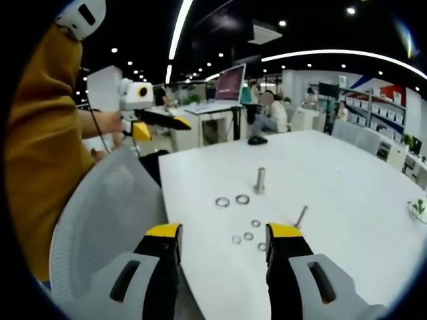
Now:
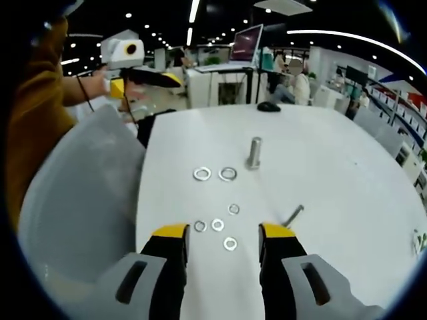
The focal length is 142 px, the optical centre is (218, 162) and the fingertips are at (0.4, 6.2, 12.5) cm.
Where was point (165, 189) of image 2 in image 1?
[193, 218]
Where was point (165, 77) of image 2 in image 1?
[175, 120]
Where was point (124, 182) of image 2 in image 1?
[148, 219]
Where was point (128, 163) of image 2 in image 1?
[148, 202]
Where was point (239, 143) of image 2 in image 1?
[242, 174]
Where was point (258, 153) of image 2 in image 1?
[263, 180]
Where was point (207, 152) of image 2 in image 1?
[219, 185]
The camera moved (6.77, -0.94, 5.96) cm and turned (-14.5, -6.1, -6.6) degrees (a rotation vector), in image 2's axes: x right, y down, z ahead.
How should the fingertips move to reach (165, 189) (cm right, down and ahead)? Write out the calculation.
Same point in image 1: (193, 218)
Lens distortion: small
Corrected for the turn = (193, 218) rotated by (14.5, 6.1, 6.6) degrees = (206, 177)
Parallax in x = 206 - 165 = 41 px
Pixels from centre = 206 - 218 = -12 px
Depth = (focal length × move right - pixels from centre × move ahead) / parallax = (142 × 6.77 - (-12) × 5.96) / 41 = (961.34 - (-71.52)) / 41 = 1032.86 / 41 = 25.2 cm
Right of the camera ≈ -10.0 cm
Down from the camera ≈ 5.0 cm
From the fingertips = (right, down, depth) - fingertips = (-10.0, 5.0, 25.2) - (0.4, 6.2, 12.5) = (-10.4, -1.2, 12.7) cm
Between the fingers? no
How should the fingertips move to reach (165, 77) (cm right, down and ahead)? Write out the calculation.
Same point in image 1: (175, 120)
Lens distortion: too large to triangulate
Depth by eye ≈ 20.8 cm
Right of the camera ≈ -9.5 cm
Down from the camera ≈ -15.2 cm
From the fingertips = (right, down, depth) - fingertips = (-9.5, -15.2, 20.8) - (0.4, 6.2, 12.5) = (-9.9, -21.4, 8.3) cm
Between the fingers? no
